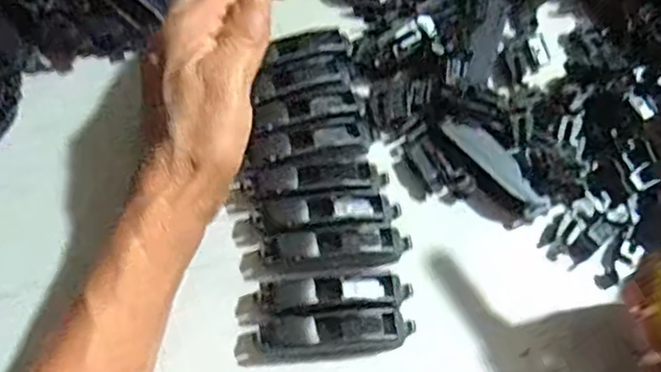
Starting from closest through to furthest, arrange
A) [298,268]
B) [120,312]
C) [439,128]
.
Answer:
[120,312], [298,268], [439,128]

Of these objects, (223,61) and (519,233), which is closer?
(223,61)

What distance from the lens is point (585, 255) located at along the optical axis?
34.7 centimetres

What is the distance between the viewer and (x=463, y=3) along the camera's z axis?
1.279 ft

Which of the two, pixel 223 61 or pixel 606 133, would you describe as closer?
pixel 223 61

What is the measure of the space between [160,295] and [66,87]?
163mm

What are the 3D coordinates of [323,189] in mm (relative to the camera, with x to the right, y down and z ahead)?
(-4, 2, 346)

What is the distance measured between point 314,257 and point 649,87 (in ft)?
0.68

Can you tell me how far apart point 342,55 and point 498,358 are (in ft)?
0.60

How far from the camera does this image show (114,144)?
1.106 ft

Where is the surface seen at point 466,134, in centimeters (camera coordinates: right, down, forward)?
(7.2, -2.7, 36.0)

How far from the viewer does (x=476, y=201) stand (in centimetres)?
35.7

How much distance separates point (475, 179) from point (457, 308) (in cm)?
6.9

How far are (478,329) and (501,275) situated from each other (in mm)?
32

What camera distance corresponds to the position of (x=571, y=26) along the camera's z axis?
1.325ft

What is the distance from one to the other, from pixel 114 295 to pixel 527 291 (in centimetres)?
20.2

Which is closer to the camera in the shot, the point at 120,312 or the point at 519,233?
the point at 120,312

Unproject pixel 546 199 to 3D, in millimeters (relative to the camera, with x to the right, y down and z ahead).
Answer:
(110, 7, 345)

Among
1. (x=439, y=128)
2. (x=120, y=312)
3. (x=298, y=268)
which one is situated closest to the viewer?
(x=120, y=312)

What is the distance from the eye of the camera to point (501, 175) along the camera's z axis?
0.35 meters

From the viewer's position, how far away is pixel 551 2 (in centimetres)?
41.1

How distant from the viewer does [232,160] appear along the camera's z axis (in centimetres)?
29.3

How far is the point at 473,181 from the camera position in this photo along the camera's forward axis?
35.7 centimetres
